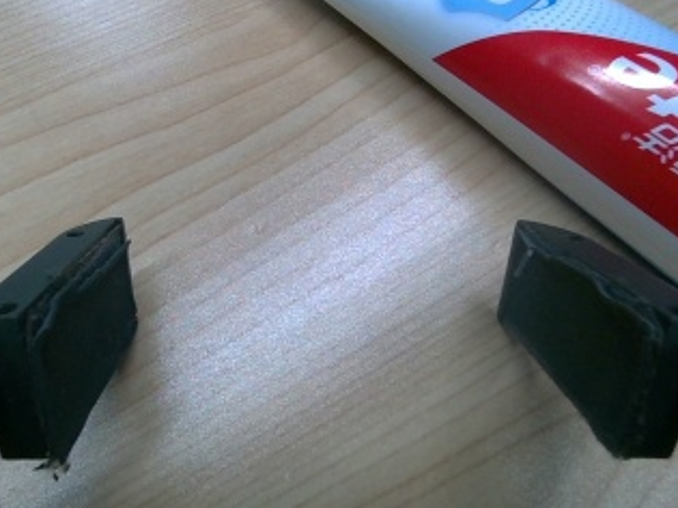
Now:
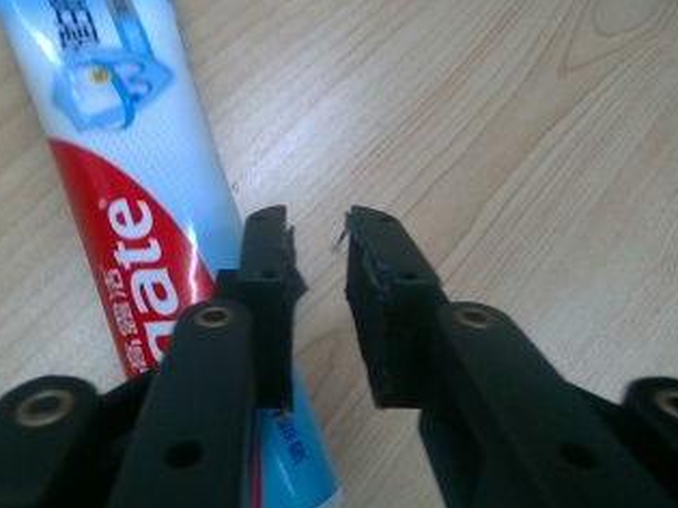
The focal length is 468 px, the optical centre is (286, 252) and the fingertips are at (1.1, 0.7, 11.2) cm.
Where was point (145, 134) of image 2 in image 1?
[577, 1]
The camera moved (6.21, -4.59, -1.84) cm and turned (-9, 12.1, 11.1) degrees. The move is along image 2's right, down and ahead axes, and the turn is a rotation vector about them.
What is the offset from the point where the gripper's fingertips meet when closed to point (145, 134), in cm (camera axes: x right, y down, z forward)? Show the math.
In image 1: (577, 1)
Lens distortion: small
Without the rotation = (577, 1) rotated by (9, -12.1, -11.1) degrees = (418, -117)
Parallax in x = 418 - 145 = 273 px
Pixels from centre = 418 - 286 = 132 px
Depth = (focal length × move right - pixels from centre × move ahead) / parallax = (468 × 6.21 - 132 × (-1.84)) / 273 = (2906.28 - (-242.88)) / 273 = 3149.16 / 273 = 11.5 cm
Right of the camera = (x - centre x) × depth / focal length = (145 - 286) × 11.5 / 468 = -3.5 cm
Down from the camera = (y - centre y) × depth / focal length = (134 - 252) × 11.5 / 468 = -2.9 cm
Offset = (right, down, depth) - fingertips = (-3.5, -2.9, 11.5) - (1.1, 0.7, 11.2) = (-4.6, -3.6, 0.3) cm
Between the fingers? no
